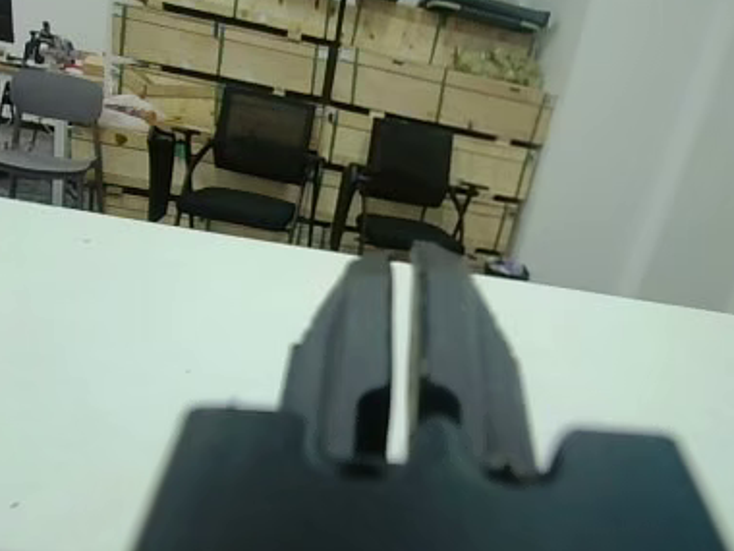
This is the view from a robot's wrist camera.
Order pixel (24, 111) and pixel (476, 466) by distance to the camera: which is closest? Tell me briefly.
Looking at pixel (24, 111) and pixel (476, 466), the camera sits closer to pixel (476, 466).
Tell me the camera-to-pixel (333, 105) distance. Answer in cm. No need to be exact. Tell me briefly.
From the viewpoint of this photo, pixel (333, 105) is 299 cm away.
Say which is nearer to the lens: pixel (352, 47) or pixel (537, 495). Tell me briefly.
Between pixel (352, 47) and pixel (537, 495), the one that comes first in depth is pixel (537, 495).
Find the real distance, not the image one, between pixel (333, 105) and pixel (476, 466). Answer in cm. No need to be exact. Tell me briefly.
Between pixel (333, 105) and pixel (476, 466), the distance is 306 cm.
